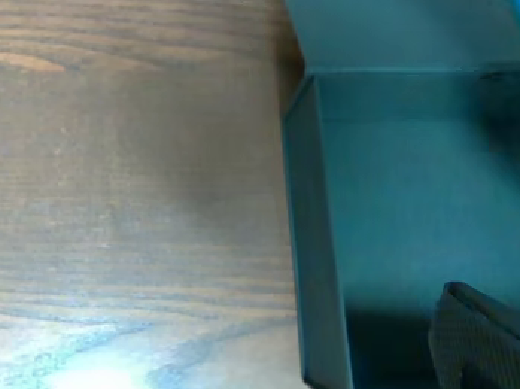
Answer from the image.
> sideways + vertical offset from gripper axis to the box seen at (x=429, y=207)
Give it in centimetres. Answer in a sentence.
You'd move 16.2 cm to the right and 12.8 cm down.
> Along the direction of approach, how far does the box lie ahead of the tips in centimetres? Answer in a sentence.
That'd be 21.9 cm.
